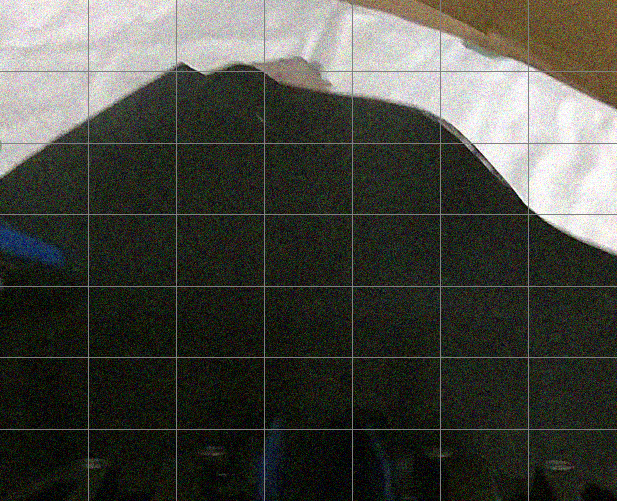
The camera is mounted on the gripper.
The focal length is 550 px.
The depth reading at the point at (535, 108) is 326 millimeters.
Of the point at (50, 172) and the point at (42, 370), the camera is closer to the point at (42, 370).
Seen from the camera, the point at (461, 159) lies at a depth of 243 millimeters.
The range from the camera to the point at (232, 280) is 224 millimeters.
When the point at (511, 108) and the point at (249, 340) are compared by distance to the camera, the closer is the point at (249, 340).
